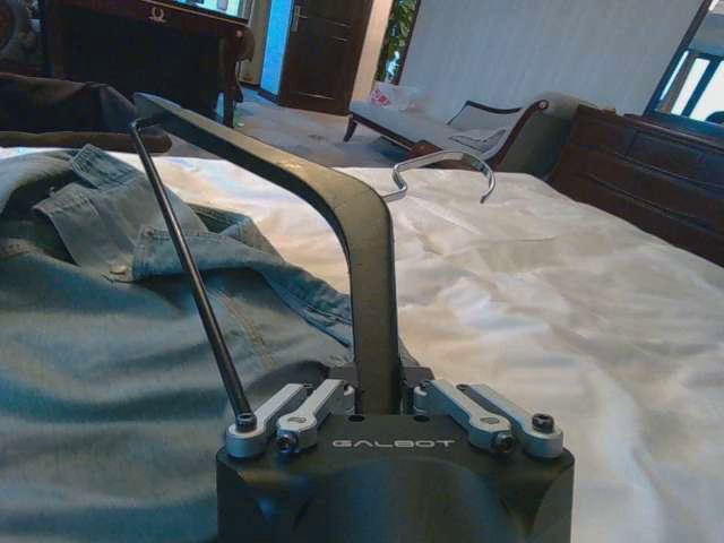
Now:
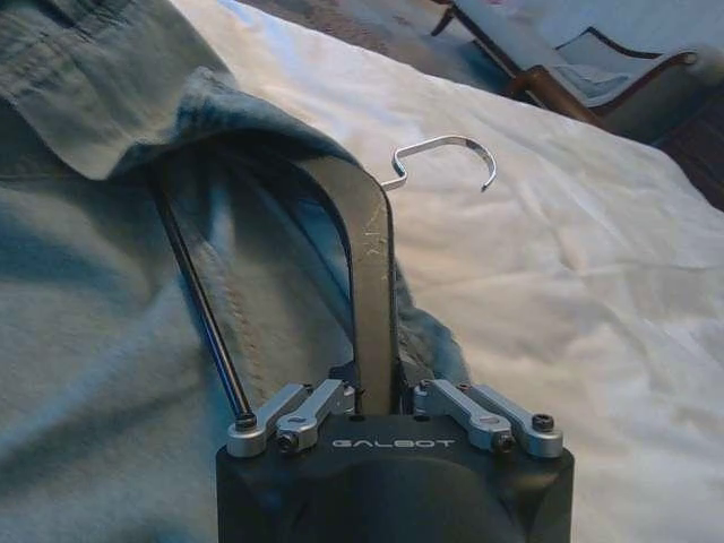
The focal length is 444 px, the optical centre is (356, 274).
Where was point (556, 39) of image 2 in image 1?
[446, 116]
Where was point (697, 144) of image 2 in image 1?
[578, 163]
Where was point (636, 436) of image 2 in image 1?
[484, 326]
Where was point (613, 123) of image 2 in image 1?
[506, 166]
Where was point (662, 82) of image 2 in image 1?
[531, 126]
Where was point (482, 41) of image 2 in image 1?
[386, 134]
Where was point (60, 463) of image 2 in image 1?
[154, 360]
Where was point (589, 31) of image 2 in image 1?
[468, 104]
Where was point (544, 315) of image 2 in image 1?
[417, 280]
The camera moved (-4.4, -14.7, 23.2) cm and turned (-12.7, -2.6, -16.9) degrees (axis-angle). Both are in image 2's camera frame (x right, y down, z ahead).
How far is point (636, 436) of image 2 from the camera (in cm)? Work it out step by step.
Match in image 1: (484, 326)
Lens distortion: small
Corrected for the turn = (484, 326) rotated by (12.7, 2.6, 16.9) degrees = (498, 267)
Disparity in y = 267 - 436 = -169 px
Pixels from centre = 267 - 274 = -7 px
Depth = (focal length × move down - pixels from centre × move ahead) / disparity = (444 × (-14.7) - (-7) × 23.2) / (-169) = (-6526.8 - (-162.4)) / (-169) = -6364.4 / (-169) = 37.7 cm
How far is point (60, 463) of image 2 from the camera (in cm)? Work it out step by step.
Match in image 1: (154, 360)
Lens distortion: small
Corrected for the turn = (154, 360) rotated by (12.7, 2.6, 16.9) degrees = (177, 203)
Disparity in y = 203 - 463 = -260 px
Pixels from centre = 203 - 274 = -71 px
Depth = (focal length × move down - pixels from centre × move ahead) / disparity = (444 × (-14.7) - (-71) × 23.2) / (-260) = (-6526.8 - (-1647.2)) / (-260) = -4879.6 / (-260) = 18.8 cm
